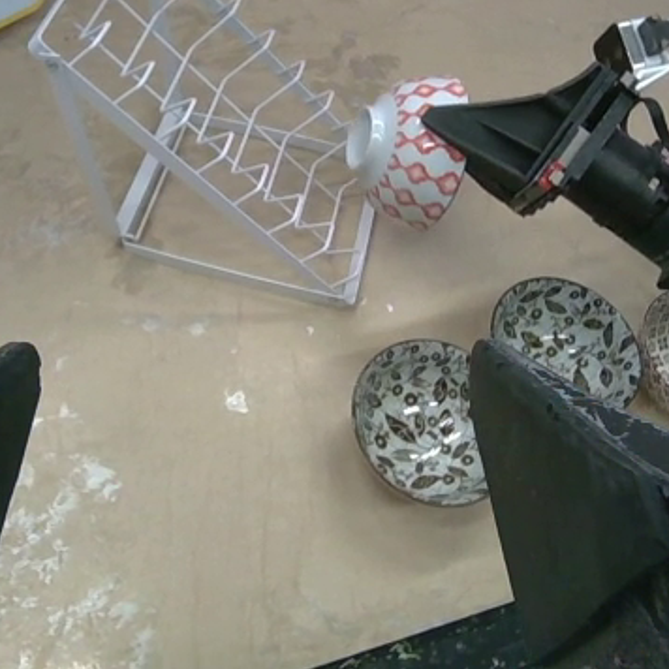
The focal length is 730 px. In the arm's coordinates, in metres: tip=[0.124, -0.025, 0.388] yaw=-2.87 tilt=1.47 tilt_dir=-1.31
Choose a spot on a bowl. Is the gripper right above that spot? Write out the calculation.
Bowl: pixel (414, 151)
Going straight down, the gripper lands at: (198, 638)
Offset right in the image: about 0.118 m
Offset up in the image: about 0.266 m
Image right, in the arm's axes = (cos(yaw), sin(yaw)) = (cos(-2.87), sin(-2.87)) = (-0.963, -0.268)
Image up, in the arm's axes = (-sin(yaw), cos(yaw)) = (0.268, -0.963)
Move = offset right * image right + offset up * image up = 0.118 * (-0.963, -0.268) + 0.266 * (0.268, -0.963) = (-0.042, -0.288) m
New position = tip + move = (0.124, -0.025) + (-0.042, -0.288) = (0.082, -0.313) m
Length of the move = sqrt((-0.042)^2 + (-0.288)^2) = 0.291 m
Lined up (within 0.02 m)? 0.291 >= 0.02, so no
